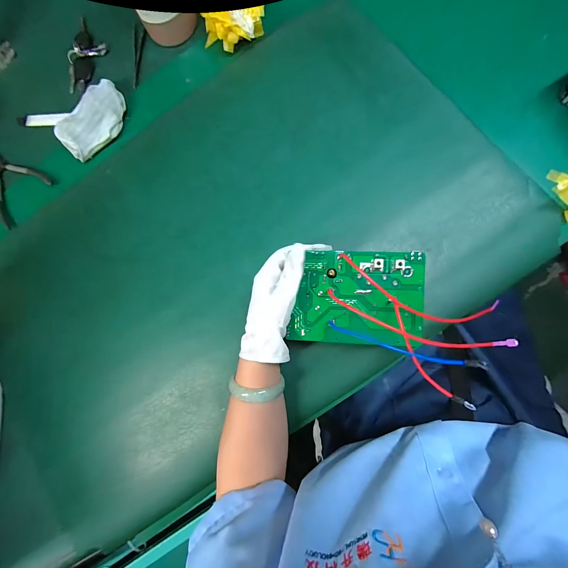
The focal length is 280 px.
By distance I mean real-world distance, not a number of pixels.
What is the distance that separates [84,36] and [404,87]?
57.0 centimetres

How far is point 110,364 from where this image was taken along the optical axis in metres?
0.431

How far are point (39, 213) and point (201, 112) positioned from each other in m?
0.317

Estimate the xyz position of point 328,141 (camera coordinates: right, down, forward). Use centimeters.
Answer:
(6.6, -21.3, 41.3)

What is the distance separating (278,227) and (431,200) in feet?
0.720

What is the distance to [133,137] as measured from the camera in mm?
464

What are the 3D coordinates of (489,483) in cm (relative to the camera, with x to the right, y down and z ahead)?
(17.8, 17.3, 24.0)

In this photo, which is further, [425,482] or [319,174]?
[319,174]

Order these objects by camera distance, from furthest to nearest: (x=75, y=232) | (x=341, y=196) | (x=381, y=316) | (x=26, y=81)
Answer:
(x=26, y=81) → (x=75, y=232) → (x=341, y=196) → (x=381, y=316)

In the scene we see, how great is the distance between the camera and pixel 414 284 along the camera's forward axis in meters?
0.321

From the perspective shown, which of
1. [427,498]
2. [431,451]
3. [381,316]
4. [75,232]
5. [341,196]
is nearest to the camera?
[427,498]

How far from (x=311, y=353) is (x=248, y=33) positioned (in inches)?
19.27

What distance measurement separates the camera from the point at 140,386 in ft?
1.354

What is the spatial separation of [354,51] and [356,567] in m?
0.615

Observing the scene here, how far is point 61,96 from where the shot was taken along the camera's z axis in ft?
1.612

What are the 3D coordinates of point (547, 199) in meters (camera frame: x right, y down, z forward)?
(0.349, -0.112, 0.366)

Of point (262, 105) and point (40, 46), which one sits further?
point (40, 46)

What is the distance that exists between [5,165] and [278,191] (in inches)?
19.12

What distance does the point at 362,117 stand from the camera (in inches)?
16.17

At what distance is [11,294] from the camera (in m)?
0.453

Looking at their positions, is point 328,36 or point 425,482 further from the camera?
point 328,36

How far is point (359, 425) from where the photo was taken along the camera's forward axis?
1.387ft

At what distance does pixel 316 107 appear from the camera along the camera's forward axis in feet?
1.385
